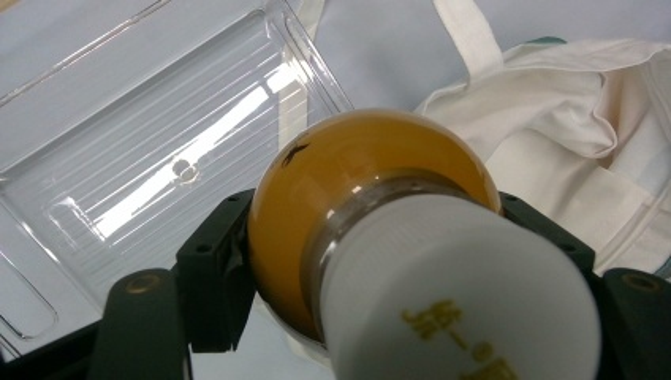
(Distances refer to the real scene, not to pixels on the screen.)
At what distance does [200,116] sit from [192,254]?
0.23 metres

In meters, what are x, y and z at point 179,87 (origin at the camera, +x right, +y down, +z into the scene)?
(-0.123, -0.081, 0.270)

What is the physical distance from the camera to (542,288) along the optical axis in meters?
0.05

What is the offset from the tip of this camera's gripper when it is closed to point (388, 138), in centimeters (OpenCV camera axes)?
(0.3, -1.9, -3.3)

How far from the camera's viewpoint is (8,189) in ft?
0.87

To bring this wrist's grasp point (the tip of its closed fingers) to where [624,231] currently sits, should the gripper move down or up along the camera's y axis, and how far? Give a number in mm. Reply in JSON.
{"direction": "down", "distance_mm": 26}

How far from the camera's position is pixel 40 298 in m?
0.28

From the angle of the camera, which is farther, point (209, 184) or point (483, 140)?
point (209, 184)

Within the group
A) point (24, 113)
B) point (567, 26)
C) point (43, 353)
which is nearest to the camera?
point (43, 353)

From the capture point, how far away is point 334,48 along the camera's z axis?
0.28m

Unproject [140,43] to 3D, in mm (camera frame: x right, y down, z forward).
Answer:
(-150, -113, 261)

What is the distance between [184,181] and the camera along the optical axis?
0.28 m

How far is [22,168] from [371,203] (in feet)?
1.04

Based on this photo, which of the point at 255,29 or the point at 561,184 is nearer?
the point at 255,29

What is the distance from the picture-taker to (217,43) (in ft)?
0.88

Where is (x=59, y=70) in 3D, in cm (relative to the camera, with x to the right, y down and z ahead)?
(-20.8, -9.0, 25.7)

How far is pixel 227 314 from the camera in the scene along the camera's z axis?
2.96 inches

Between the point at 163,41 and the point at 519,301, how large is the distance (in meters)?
0.30

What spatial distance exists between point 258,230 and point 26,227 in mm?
297

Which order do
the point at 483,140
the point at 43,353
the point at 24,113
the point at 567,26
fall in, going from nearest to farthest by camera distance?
1. the point at 43,353
2. the point at 483,140
3. the point at 24,113
4. the point at 567,26

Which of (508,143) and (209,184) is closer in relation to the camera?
(209,184)

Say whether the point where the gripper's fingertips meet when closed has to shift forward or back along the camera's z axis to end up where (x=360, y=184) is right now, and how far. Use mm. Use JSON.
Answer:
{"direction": "back", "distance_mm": 39}

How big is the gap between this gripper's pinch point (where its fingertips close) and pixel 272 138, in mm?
189

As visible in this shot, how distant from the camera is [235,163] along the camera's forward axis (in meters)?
0.28

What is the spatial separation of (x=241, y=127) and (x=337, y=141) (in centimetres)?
21.9

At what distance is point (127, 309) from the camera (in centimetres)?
6.2

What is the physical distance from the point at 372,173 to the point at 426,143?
0.67 inches
